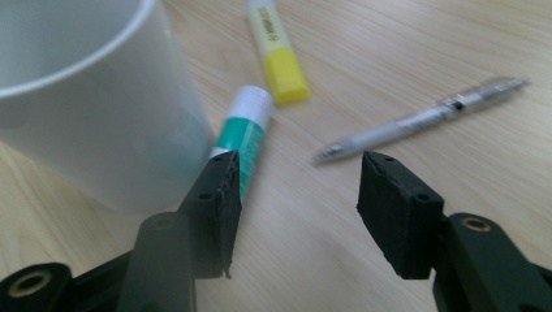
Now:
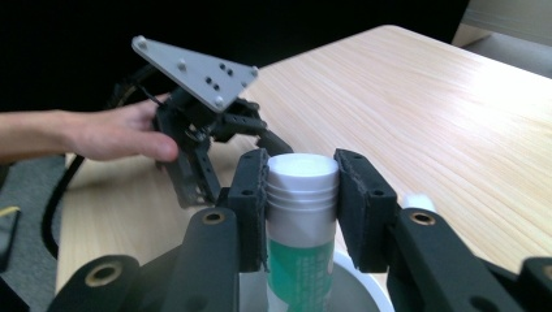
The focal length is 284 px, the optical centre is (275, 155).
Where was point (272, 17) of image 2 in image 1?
out of view
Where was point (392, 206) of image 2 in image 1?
on the gripper
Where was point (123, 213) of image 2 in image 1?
out of view
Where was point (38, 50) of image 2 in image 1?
out of view
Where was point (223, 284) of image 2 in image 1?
on the gripper
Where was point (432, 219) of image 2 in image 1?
on the gripper
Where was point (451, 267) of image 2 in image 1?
on the gripper
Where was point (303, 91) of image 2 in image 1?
out of view
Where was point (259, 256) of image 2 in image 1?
on the gripper
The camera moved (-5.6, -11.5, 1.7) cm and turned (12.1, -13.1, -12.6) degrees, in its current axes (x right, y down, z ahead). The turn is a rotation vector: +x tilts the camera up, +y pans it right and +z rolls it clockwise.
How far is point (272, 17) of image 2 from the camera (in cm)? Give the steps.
Match in image 1: out of view, so can't triangulate
Depth by eye: about 82.8 cm
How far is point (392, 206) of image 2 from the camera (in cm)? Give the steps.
Match in image 1: it moves with the camera, so can't triangulate
Depth by eye: about 7.3 cm
